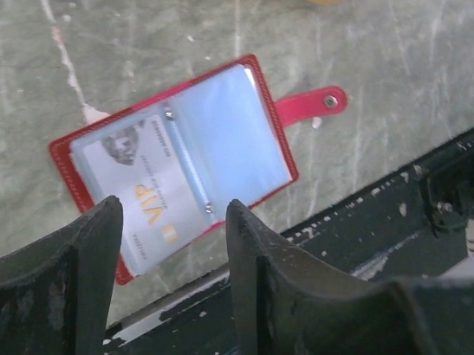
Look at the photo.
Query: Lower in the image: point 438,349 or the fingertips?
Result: Point 438,349 is lower in the image.
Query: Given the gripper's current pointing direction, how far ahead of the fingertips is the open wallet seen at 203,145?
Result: Close to 8.7 cm.
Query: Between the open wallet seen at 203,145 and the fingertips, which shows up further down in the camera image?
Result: In the camera image, the fingertips appear further down.
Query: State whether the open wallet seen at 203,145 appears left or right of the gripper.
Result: Right, no doubt.
